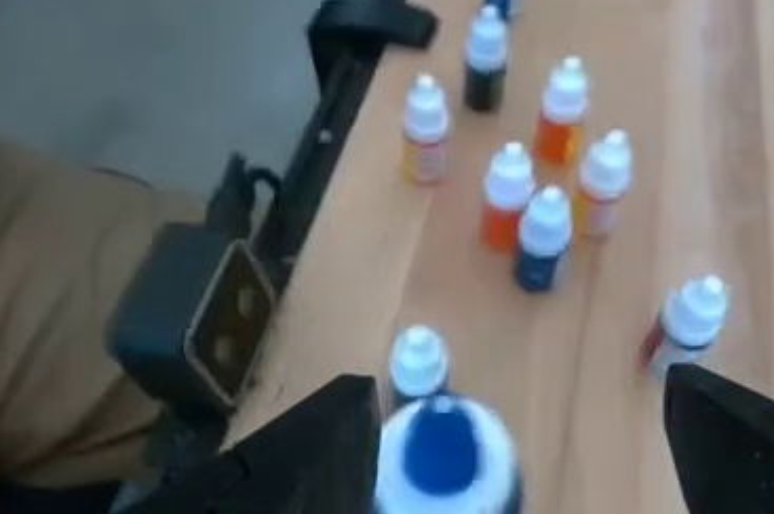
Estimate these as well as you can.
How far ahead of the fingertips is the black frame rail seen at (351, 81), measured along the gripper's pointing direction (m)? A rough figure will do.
0.24

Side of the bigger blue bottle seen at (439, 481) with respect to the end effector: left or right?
left

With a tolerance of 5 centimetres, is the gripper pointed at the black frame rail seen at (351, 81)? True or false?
false

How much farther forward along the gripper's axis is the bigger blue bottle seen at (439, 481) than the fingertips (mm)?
11

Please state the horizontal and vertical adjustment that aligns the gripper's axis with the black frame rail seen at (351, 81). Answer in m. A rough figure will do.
left by 0.06, up by 0.03

